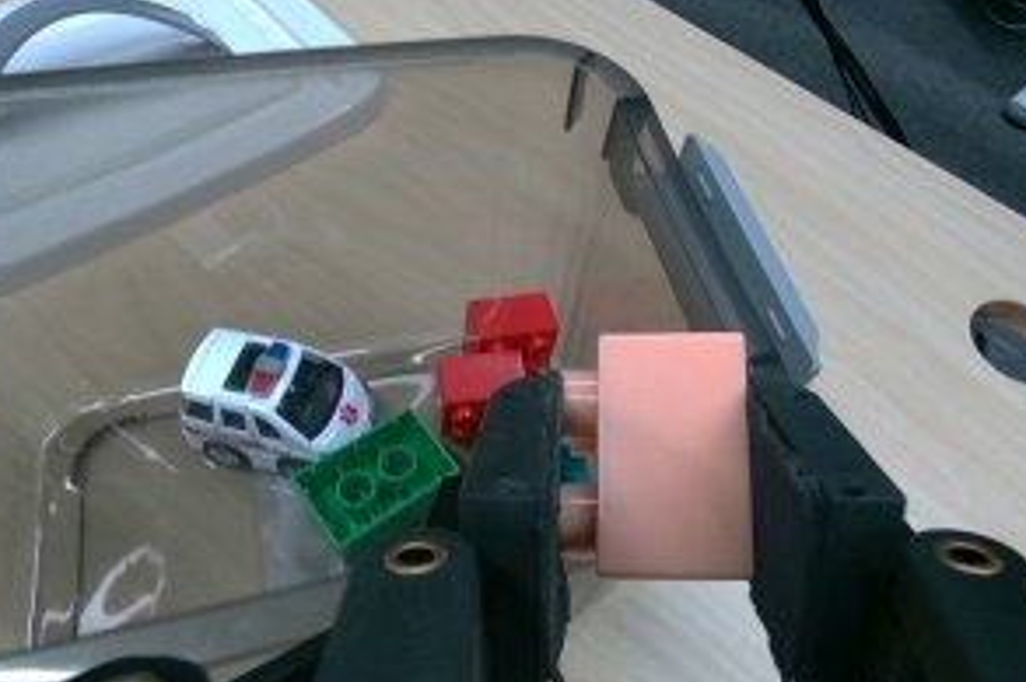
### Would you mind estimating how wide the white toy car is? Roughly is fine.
roughly 62 mm

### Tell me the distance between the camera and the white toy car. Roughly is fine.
roughly 255 mm

